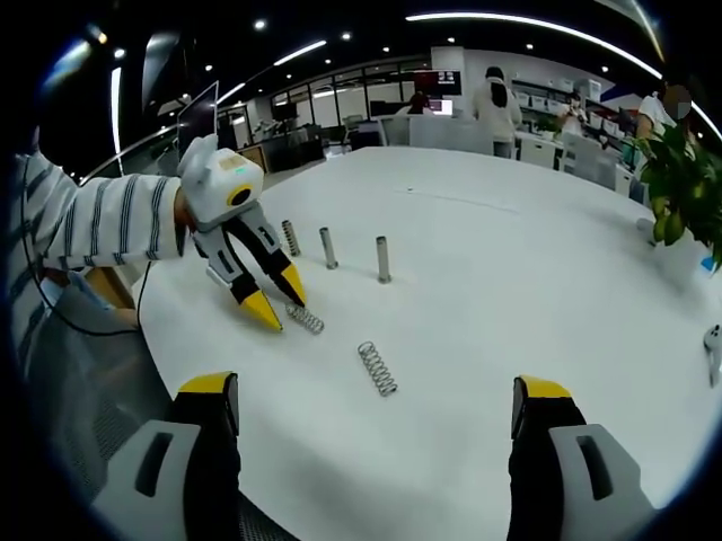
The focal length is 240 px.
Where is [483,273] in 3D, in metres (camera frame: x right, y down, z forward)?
(0.145, -0.002, 0.285)

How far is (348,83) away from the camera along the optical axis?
15.041 ft

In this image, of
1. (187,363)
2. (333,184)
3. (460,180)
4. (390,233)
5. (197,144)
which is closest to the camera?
(197,144)

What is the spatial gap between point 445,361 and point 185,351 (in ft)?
1.004

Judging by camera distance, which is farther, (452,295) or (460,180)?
(460,180)

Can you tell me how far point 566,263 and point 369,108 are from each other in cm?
599.8

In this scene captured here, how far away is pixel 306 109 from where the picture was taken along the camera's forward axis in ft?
16.497

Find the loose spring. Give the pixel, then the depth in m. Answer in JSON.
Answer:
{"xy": [378, 369], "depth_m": 0.198}

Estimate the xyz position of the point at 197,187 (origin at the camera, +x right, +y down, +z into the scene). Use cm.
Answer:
(-15.1, -7.6, 15.8)

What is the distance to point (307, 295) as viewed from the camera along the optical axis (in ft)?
0.943

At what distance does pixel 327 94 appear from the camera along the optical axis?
4795 mm

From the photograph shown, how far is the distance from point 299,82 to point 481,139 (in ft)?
20.333

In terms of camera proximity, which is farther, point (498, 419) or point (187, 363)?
point (187, 363)

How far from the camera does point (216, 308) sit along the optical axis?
284mm

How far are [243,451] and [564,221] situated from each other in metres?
0.637

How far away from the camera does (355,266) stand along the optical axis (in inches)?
12.76

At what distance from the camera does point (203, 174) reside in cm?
15.3

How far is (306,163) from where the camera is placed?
183.41 inches
